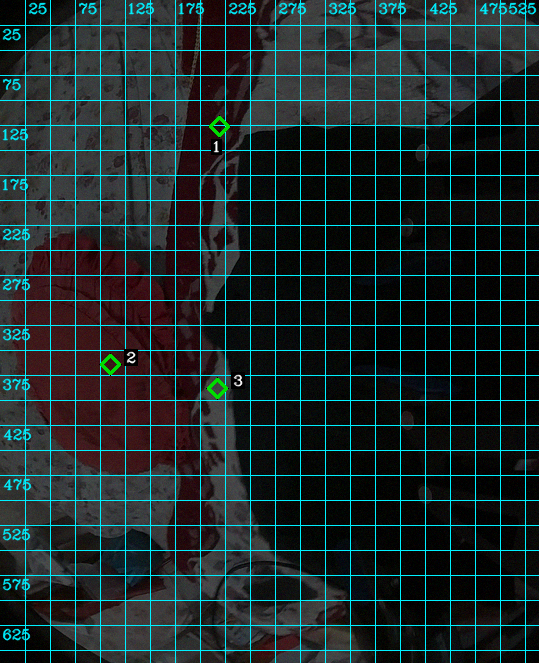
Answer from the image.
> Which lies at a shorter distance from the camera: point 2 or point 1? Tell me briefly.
The closer one is point 1.
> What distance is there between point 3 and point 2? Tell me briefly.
Around 15.3 cm, point to point.
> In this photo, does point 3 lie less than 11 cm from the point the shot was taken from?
no
